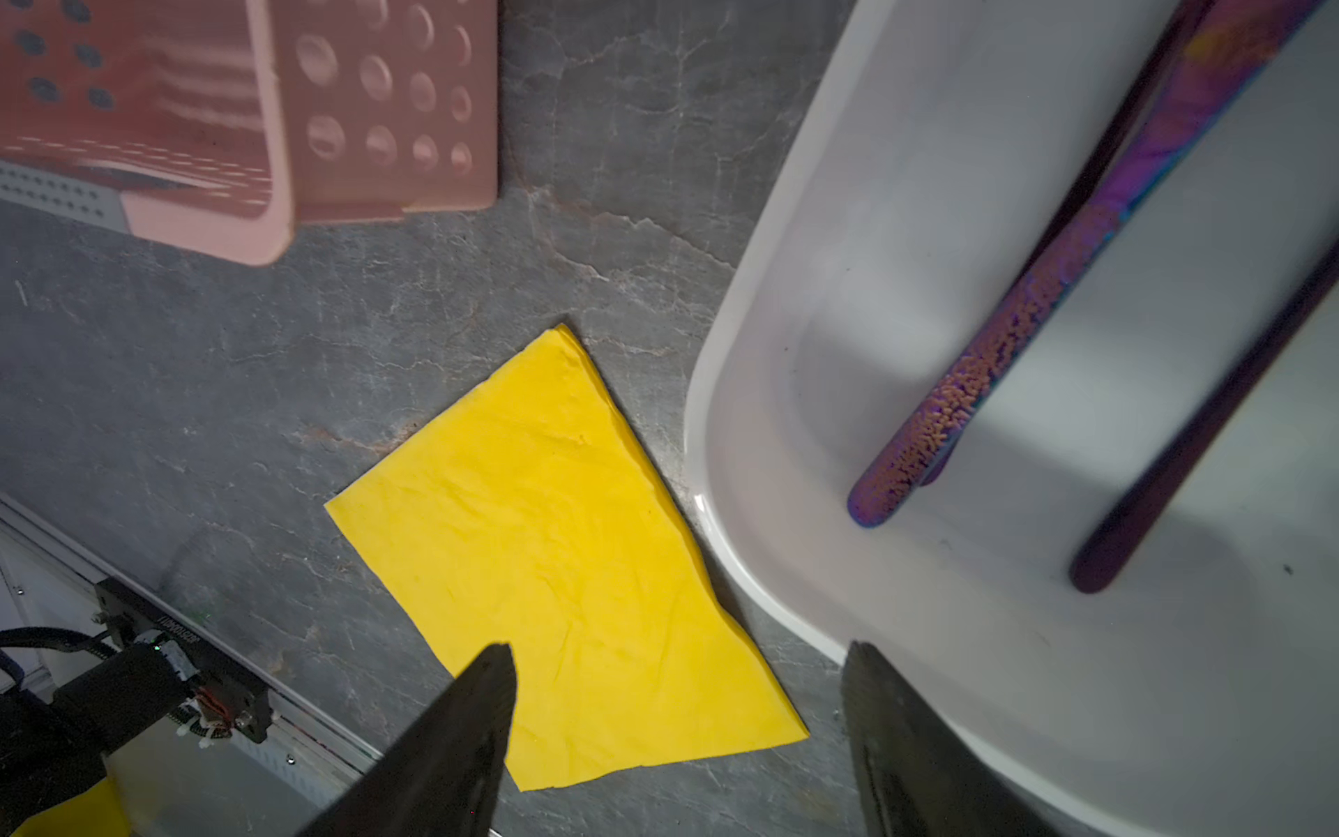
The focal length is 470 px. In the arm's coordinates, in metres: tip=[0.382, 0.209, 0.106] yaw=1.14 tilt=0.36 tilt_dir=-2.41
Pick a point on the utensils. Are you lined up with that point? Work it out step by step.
Utensils: pixel (1015, 340)
Spot straight below the gripper: (751, 467)
Offset right in the picture ~ 0.072 m
Offset up in the picture ~ 0.053 m
Picture right, in the arm's axes = (cos(yaw), sin(yaw)) = (cos(1.14), sin(1.14)) = (0.418, 0.909)
Picture up, in the arm's axes = (-sin(yaw), cos(yaw)) = (-0.909, 0.418)
Move = offset right * picture right + offset up * picture up = 0.072 * (0.418, 0.909) + 0.053 * (-0.909, 0.418) = (-0.018, 0.088) m
Goal = tip + move = (0.382, 0.209) + (-0.018, 0.088) = (0.364, 0.297) m
Length of the move = sqrt((-0.018)**2 + 0.088**2) = 0.090 m
Lined up (within 0.02 m)? 0.090 >= 0.02, so no
